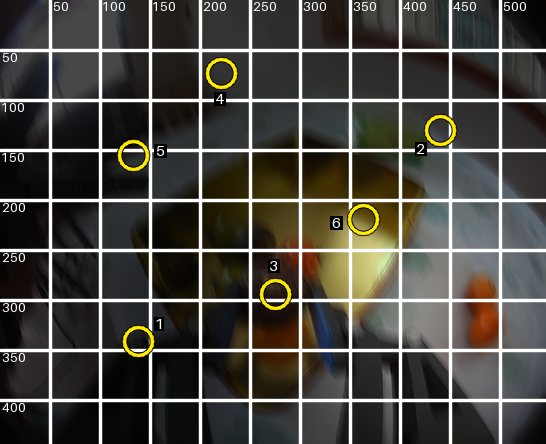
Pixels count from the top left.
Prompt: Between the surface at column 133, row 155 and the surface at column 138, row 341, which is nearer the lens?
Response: the surface at column 138, row 341

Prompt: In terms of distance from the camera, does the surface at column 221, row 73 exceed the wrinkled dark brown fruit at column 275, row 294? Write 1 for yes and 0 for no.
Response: 1

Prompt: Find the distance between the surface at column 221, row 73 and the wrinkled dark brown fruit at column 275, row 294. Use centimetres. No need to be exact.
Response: approximately 203 centimetres

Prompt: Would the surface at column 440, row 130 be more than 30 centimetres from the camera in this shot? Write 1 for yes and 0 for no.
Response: 1

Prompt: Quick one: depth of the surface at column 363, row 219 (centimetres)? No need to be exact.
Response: approximately 21 centimetres

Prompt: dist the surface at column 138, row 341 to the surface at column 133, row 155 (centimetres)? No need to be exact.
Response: approximately 47 centimetres

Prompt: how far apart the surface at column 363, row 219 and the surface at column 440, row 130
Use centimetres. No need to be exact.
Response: approximately 69 centimetres

